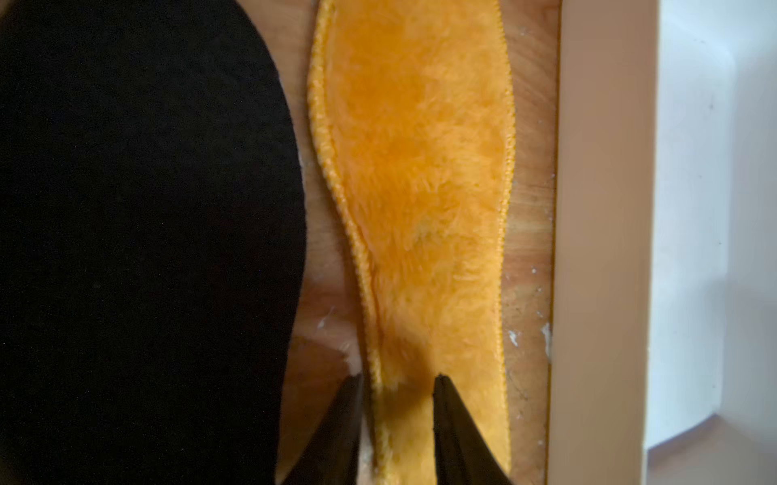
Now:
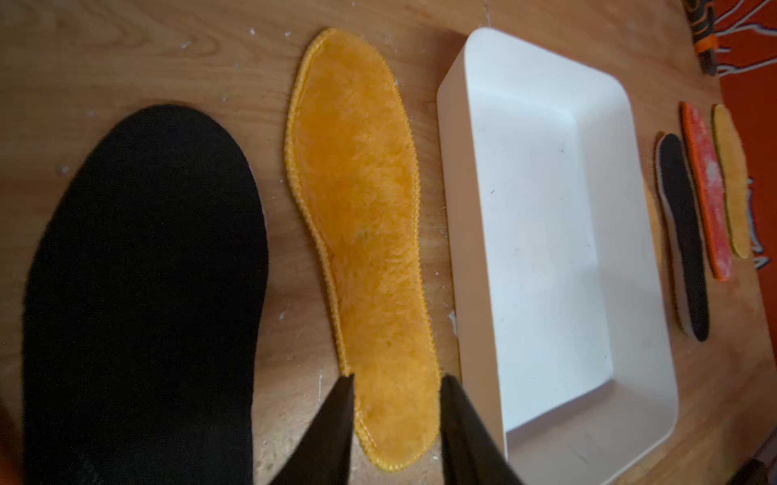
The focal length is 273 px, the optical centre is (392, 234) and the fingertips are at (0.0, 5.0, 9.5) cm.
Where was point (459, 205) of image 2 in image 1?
[592, 175]
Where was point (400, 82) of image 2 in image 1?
out of view
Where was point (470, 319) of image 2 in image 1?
[577, 333]
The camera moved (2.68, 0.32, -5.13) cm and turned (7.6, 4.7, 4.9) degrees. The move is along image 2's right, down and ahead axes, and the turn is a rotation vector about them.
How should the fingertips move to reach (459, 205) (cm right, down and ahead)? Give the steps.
In image 1: (592, 175)
Lens distortion: small
Without the rotation = (592, 175) rotated by (-7.6, -4.7, -4.9) degrees = (552, 200)
Shift in x = 552 − 459 = 93 px
Pixels from centre = 552 − 392 = 160 px
Depth = (focal length × move right − pixels from centre × move ahead) ÷ shift = (273 × 2.68 − 160 × (-5.13)) ÷ 93 = (731.64 − (-820.8)) ÷ 93 = 1552.44 ÷ 93 = 16.7 cm
Right of the camera = (x − centre x) × depth ÷ focal length = (459 − 392) × 16.7 ÷ 273 = 4.1 cm
Down from the camera = (y − centre y) × depth ÷ focal length = (205 − 234) × 16.7 ÷ 273 = -1.8 cm
Offset = (right, down, depth) − fingertips = (4.1, -1.8, 16.7) − (0.0, 5.0, 9.5) = (4.1, -6.8, 7.2) cm
Between the fingers? no
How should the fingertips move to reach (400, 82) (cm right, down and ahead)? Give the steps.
In image 1: out of view, so can't triangulate
Depth by eye ≈ 18.4 cm
Right of the camera ≈ 0.6 cm
Down from the camera ≈ -9.6 cm
Offset = (right, down, depth) − fingertips = (0.6, -9.6, 18.4) − (0.0, 5.0, 9.5) = (0.6, -14.6, 8.9) cm
Between the fingers? no
